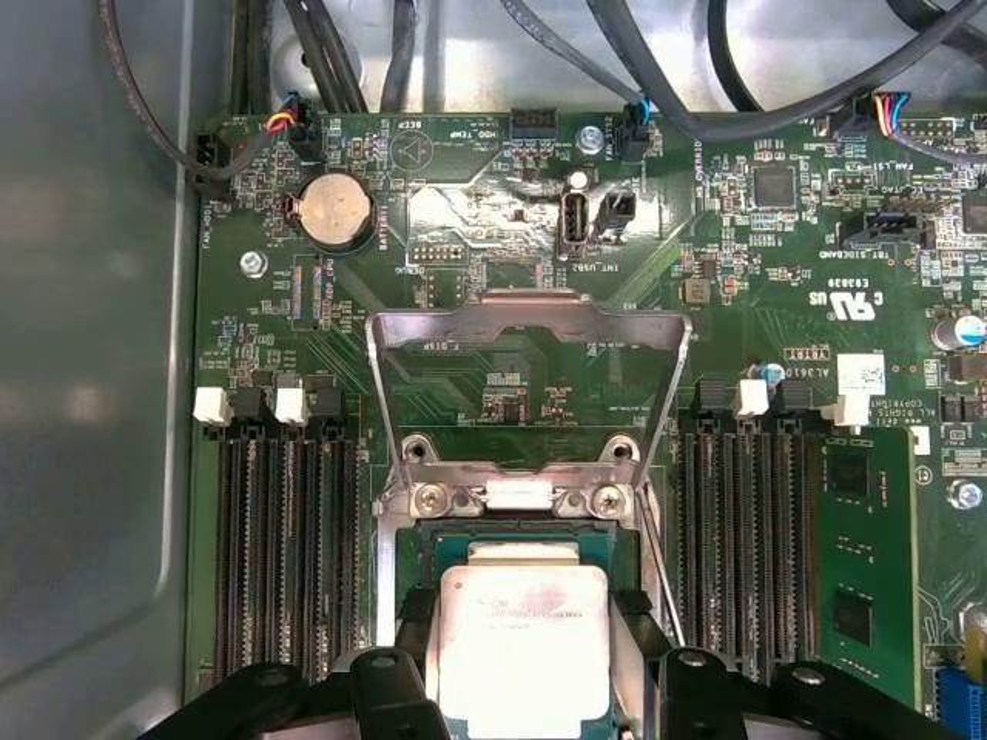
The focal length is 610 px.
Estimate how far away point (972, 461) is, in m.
0.165
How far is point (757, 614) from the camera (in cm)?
16.1
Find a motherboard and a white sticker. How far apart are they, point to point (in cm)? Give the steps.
Motherboard: at (818, 253), depth ≈ 16.9 cm
White sticker: at (858, 370), depth ≈ 16.7 cm
Difference in the image plane ≈ 3.4 cm
Depth difference = 16.9 - 16.7 = 0.2 cm
Distance = √(difference in the image plane² + depth difference²) = √(3.4² + 0.2²) = 3.4 cm
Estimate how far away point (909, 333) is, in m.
0.167
